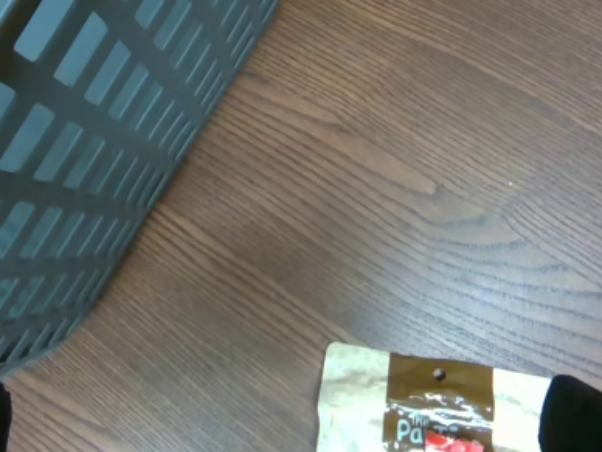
<question>Report the depth value at the spot at pixel 562,201. Roughly is fine.</question>
<answer>37 cm</answer>
<question>Camera-to-spot at pixel 78,426 range? Roughly is fine.</question>
<answer>37 cm</answer>
<question>how far apart the spot at pixel 239,8 and the spot at pixel 497,379
Roughly is fine.</question>
<answer>29 cm</answer>
